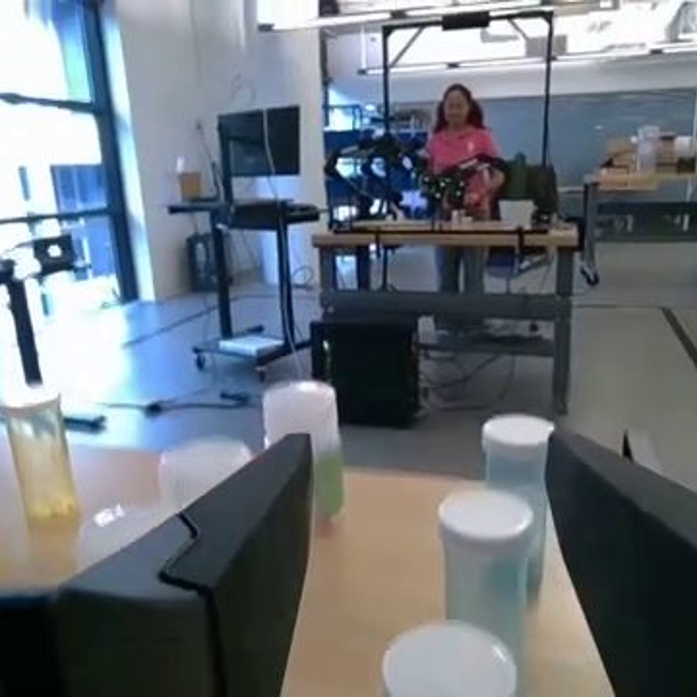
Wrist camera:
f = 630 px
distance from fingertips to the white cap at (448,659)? Approximately 46 millimeters.
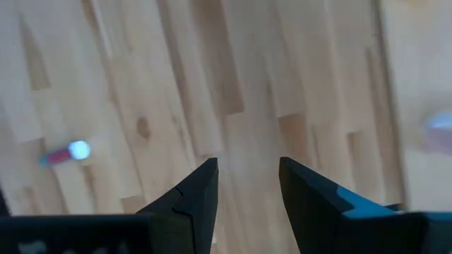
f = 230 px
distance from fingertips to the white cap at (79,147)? Approximately 321 millimeters.
